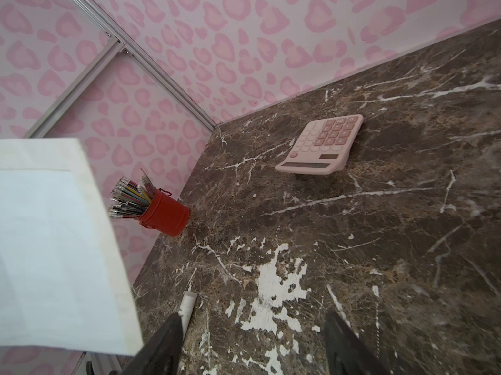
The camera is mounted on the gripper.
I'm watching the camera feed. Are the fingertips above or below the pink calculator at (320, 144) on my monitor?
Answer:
Below
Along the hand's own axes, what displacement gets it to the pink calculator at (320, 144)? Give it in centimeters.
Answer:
13.2 right, 3.4 down, 32.2 forward
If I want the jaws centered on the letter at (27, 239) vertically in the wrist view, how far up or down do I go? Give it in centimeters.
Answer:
1.2 up
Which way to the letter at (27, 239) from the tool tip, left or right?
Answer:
left
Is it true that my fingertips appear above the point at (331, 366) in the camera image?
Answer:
Yes
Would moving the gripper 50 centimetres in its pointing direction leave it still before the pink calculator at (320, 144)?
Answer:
No
